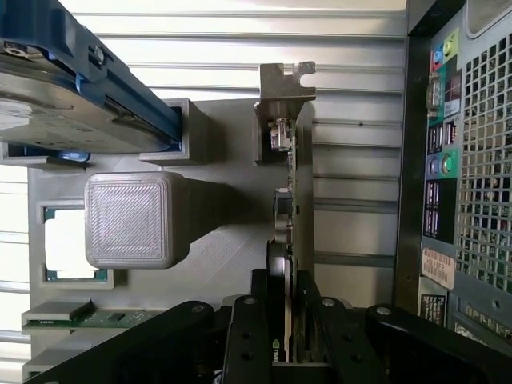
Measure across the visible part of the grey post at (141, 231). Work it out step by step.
True size ≈ 2.8 cm
Edges: (141, 172), (141, 269)
Size in the image = 269 - 172 = 97 px
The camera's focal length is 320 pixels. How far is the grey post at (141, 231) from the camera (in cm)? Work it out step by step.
Depth = focal length · true size / size in the image = 320 · 2.8 / 97 = 9.2 cm
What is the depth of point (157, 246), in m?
0.091
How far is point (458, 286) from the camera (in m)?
0.165
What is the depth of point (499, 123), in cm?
14.0
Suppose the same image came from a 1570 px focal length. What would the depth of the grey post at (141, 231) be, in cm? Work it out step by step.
Depth = focal length · true size / size in the image = 1570 · 2.8 / 97 = 45.3 cm
